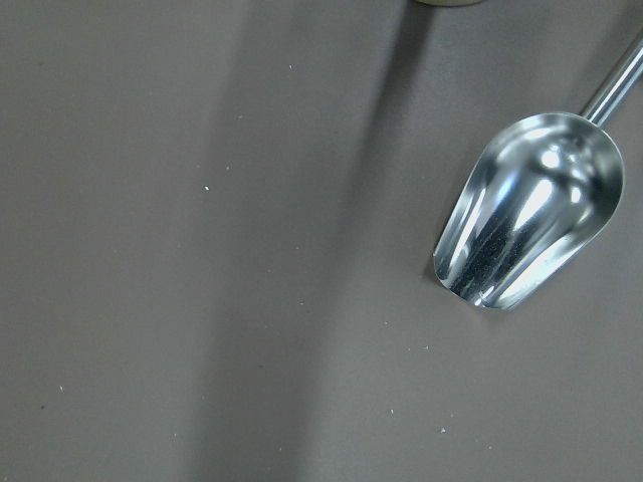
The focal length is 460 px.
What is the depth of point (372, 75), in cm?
36.9
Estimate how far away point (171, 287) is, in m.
0.370
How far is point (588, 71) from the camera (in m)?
0.358
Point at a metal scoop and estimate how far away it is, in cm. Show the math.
Position in the image: (544, 188)
Edges: (513, 124), (604, 226)
Apparent size = sqrt((604 - 513)**2 + (226 - 124)**2) = 137 px
Physical size ~ 9.6 cm
Distance from the camera = focal length * physical size / apparent size = 460 * 9.6 / 137 = 32.2 cm
